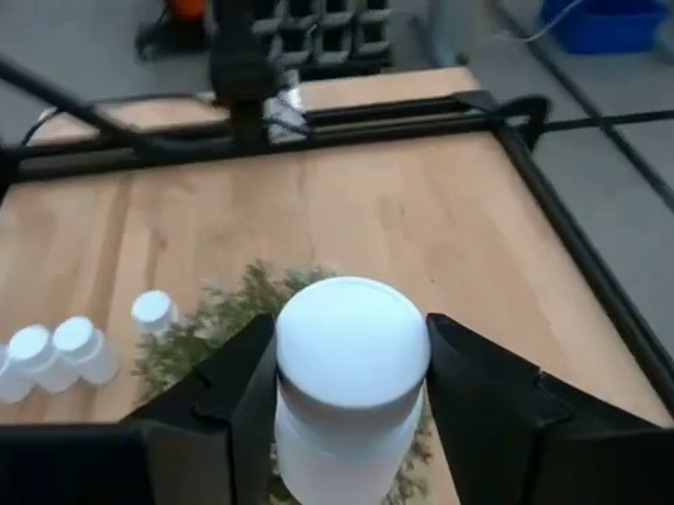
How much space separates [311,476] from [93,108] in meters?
0.623

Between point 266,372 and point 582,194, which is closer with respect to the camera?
point 266,372

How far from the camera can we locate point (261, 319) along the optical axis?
101 mm

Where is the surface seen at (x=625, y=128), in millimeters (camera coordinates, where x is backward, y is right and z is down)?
(-2234, 1356, -587)

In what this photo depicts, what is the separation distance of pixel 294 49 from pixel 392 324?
248.1 centimetres

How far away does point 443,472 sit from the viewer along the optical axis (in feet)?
1.301

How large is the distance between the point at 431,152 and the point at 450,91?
0.161m

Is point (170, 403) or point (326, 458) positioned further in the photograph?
point (326, 458)

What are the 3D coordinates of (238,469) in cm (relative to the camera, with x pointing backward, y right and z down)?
(-6.4, -1.4, 3.1)

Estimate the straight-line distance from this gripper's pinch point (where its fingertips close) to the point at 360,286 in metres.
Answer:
0.012

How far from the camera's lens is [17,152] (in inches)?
25.04

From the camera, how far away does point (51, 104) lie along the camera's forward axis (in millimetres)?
558

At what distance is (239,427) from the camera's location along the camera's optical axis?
64mm

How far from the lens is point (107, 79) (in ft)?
7.643

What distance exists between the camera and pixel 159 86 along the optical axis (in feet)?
7.479

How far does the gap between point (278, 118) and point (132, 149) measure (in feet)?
0.720

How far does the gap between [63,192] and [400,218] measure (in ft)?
1.575

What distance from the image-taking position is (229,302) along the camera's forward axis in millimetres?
307

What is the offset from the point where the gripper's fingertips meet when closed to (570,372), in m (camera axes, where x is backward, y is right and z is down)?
(-0.353, 0.228, 0.100)

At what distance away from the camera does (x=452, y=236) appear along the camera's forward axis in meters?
0.580

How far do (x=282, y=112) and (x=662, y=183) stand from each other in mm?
1872

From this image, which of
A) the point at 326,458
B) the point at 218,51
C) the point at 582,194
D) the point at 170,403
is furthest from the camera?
the point at 582,194

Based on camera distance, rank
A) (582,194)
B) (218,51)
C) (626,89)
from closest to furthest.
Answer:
(218,51)
(582,194)
(626,89)

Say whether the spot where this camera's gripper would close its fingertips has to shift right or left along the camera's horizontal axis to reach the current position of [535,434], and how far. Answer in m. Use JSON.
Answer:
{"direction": "right", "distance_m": 0.023}

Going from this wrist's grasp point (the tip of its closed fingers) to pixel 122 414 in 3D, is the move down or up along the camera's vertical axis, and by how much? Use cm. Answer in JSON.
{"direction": "down", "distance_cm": 13.8}

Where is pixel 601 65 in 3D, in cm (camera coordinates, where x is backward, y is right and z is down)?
(-264.9, 147.8, -105.3)

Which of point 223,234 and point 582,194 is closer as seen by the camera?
point 223,234
